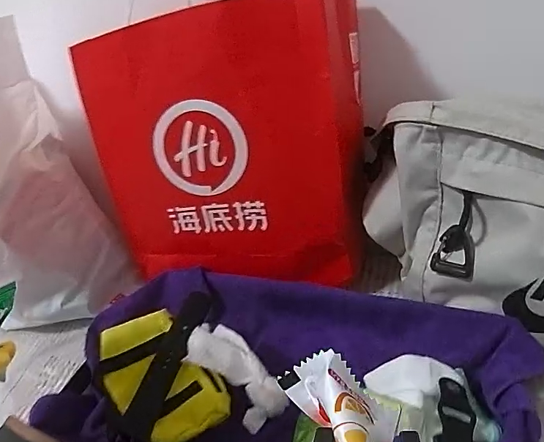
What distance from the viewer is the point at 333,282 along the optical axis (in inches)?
15.76

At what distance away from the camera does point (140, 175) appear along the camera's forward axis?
0.403 m

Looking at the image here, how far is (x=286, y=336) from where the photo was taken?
36.8 centimetres

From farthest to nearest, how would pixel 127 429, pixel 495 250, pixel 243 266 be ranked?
1. pixel 243 266
2. pixel 495 250
3. pixel 127 429

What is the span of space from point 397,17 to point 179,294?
330mm

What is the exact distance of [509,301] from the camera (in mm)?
293

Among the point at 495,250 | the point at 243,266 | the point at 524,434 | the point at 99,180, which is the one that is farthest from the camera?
the point at 99,180

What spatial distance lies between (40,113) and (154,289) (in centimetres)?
22.0

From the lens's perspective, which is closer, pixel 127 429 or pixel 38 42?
pixel 127 429

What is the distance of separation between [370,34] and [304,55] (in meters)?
0.127

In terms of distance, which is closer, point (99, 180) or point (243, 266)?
point (243, 266)

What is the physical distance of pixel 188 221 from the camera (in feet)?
1.348

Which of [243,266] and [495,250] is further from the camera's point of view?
[243,266]

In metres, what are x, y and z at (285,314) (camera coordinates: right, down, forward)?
(0.012, 0.080, 0.382)

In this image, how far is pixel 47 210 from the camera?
1.348 ft

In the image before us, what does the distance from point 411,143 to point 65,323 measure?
0.399 meters

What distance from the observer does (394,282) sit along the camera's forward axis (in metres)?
0.425

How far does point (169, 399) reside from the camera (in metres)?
0.290

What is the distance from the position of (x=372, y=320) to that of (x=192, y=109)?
225 mm

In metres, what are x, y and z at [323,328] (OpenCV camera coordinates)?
(0.042, 0.089, 0.366)

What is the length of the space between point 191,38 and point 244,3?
49 millimetres

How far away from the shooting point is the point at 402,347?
327mm

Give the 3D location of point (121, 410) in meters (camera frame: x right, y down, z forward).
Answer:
(-0.108, 0.121, 0.278)
